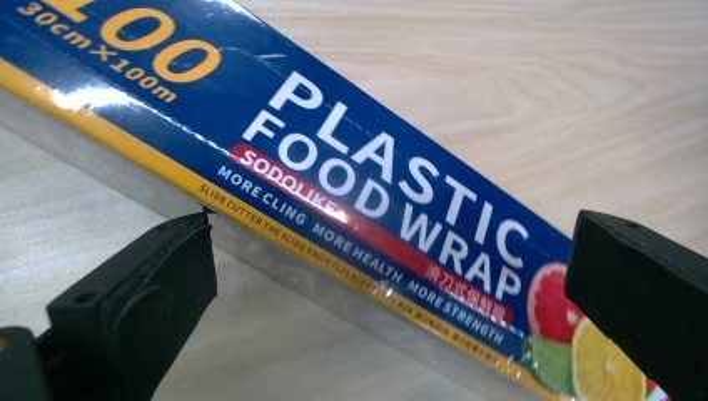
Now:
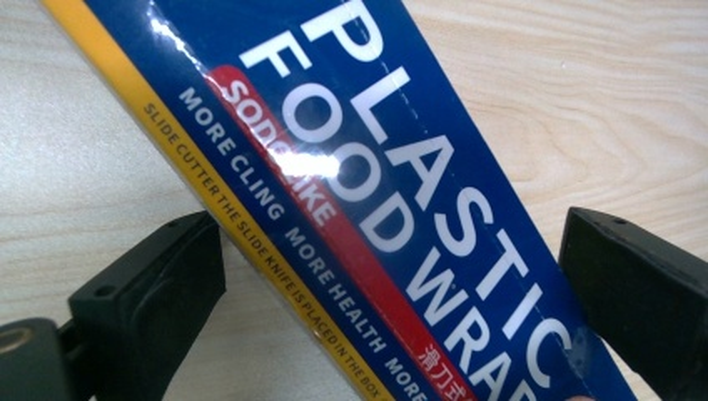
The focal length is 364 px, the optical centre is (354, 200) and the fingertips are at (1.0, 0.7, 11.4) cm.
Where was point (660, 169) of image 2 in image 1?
[606, 98]
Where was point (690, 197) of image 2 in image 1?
[636, 116]
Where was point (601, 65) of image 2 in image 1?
[538, 31]
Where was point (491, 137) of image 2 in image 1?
[471, 89]
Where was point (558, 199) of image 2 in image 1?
[534, 127]
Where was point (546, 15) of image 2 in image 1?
[488, 3]
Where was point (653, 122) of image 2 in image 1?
[589, 65]
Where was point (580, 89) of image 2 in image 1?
[527, 48]
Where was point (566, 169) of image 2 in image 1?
[534, 105]
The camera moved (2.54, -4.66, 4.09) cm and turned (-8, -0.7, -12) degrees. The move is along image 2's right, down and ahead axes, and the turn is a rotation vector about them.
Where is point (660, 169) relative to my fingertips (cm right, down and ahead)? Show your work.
Match in image 1: (606, 98)
Lens distortion: small
Without the rotation = (606, 98) rotated by (8, 0.7, 12) degrees = (645, 99)
Disparity in y = 99 - 169 = -70 px
Pixels from centre = 99 - 200 = -101 px
Depth = (focal length * move down - pixels from centre * move ahead) / disparity = (364 * (-4.66) - (-101) * 4.09) / (-70) = (-1696.24 - (-413.09)) / (-70) = -1283.15 / (-70) = 18.3 cm
Right of the camera: about 15.6 cm
Down from the camera: about -1.6 cm
Offset = (right, down, depth) - fingertips = (15.6, -1.6, 18.3) - (1.0, 0.7, 11.4) = (14.6, -2.3, 6.9) cm
Between the fingers? no
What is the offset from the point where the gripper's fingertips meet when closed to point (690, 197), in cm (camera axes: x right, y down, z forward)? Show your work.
Match in image 1: (636, 116)
Lens distortion: small
Without the rotation = (636, 116) rotated by (8, 0.7, 12) degrees = (669, 124)
Disparity in y = 124 - 197 = -73 px
Pixels from centre = 124 - 200 = -76 px
Depth = (focal length * move down - pixels from centre * move ahead) / disparity = (364 * (-4.66) - (-76) * 4.09) / (-73) = (-1696.24 - (-310.84)) / (-73) = -1385.4 / (-73) = 19.0 cm
Right of the camera: about 17.8 cm
Down from the camera: about -0.1 cm
Offset = (right, down, depth) - fingertips = (17.8, -0.1, 19.0) - (1.0, 0.7, 11.4) = (16.8, -0.8, 7.6) cm
Between the fingers? no
